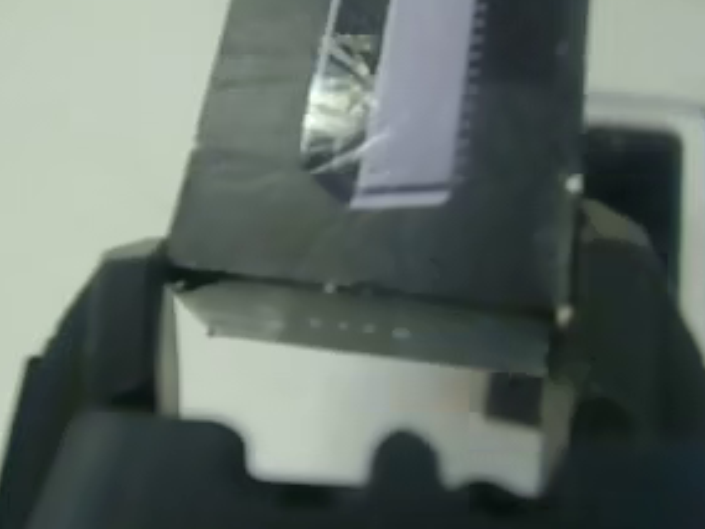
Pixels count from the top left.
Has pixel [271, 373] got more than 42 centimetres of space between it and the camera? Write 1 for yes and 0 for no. 0
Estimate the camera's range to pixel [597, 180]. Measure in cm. 20.3 centimetres
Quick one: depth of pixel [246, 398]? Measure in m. 0.195 metres
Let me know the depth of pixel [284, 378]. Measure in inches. 7.8 inches
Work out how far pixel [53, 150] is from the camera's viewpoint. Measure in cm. 27.2 centimetres
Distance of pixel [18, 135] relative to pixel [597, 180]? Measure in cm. 20.9 centimetres
